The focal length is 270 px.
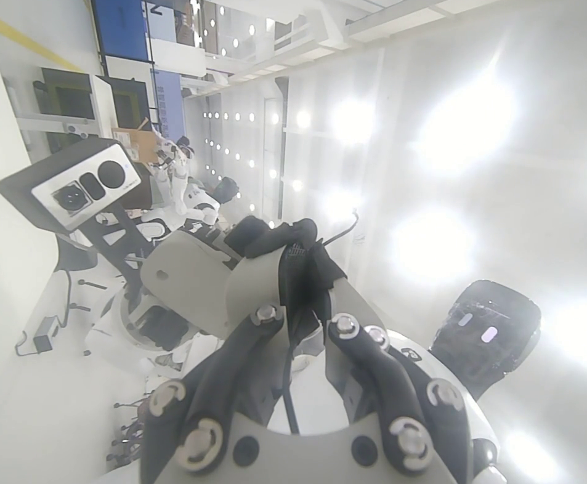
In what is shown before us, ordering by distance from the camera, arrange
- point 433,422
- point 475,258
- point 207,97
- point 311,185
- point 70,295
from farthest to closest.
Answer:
point 207,97 > point 311,185 > point 475,258 > point 70,295 > point 433,422

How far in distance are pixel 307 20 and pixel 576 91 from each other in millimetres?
4435

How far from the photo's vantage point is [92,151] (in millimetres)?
187

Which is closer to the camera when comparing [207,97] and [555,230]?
[555,230]

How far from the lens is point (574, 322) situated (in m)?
2.59

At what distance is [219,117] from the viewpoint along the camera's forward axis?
270.14 inches

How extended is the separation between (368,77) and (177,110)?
4.01 m

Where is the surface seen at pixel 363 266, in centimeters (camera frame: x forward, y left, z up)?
(497.1, -132.3, -46.3)

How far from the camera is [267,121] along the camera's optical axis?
698.0cm

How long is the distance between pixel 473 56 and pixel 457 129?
0.84m

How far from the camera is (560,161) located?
105.17 inches

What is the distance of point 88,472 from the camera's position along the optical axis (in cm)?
247.2

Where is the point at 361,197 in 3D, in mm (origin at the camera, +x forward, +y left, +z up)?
(4879, -1249, 776)

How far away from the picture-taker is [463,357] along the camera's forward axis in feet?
1.71

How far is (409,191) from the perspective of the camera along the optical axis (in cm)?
411.4

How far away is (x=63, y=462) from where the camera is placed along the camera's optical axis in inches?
82.21

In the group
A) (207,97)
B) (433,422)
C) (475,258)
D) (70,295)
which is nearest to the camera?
(433,422)

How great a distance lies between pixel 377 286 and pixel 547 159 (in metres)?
2.84

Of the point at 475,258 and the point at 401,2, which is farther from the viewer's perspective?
the point at 401,2

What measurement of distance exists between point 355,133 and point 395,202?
1.51m

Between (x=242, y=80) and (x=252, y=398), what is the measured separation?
25.690 feet

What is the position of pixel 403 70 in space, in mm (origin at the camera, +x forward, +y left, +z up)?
(4128, -1660, 2548)

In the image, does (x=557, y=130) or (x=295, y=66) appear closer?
(x=557, y=130)
